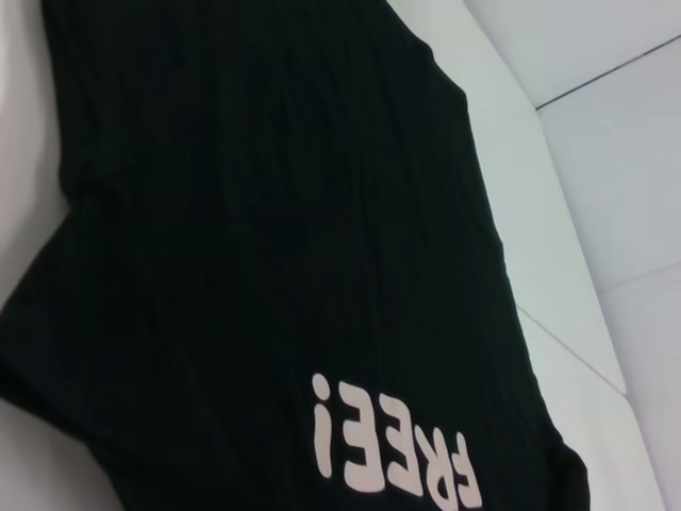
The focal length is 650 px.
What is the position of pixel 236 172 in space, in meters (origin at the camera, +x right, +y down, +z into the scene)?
(-0.049, -0.044, 0.332)

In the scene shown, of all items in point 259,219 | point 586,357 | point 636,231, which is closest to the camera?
point 259,219

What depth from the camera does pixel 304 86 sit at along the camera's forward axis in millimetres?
437

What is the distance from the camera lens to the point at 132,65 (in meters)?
0.293

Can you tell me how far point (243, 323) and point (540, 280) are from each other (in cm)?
57.2

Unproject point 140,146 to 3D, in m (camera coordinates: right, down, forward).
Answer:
(-0.082, -0.048, 0.278)

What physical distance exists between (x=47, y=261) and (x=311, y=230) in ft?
0.575

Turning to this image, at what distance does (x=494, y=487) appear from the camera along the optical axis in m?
0.450

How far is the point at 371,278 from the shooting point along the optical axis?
16.44 inches

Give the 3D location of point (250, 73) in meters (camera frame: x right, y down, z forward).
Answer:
(-0.048, -0.109, 0.382)

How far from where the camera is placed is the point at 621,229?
3.553 feet

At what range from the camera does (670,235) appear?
1035 mm

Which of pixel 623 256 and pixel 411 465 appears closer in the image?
pixel 411 465

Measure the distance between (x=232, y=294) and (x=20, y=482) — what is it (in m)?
0.124

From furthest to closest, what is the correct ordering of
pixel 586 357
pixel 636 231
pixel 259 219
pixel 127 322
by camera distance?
pixel 636 231 → pixel 586 357 → pixel 259 219 → pixel 127 322

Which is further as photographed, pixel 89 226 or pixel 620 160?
pixel 620 160

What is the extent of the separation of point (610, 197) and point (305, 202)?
881mm

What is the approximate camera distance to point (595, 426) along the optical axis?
746 mm

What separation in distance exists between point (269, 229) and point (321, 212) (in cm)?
6.2

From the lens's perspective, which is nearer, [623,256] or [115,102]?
[115,102]

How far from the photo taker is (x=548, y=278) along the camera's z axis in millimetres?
826

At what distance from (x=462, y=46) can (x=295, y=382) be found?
0.721 m

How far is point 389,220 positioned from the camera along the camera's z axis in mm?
475
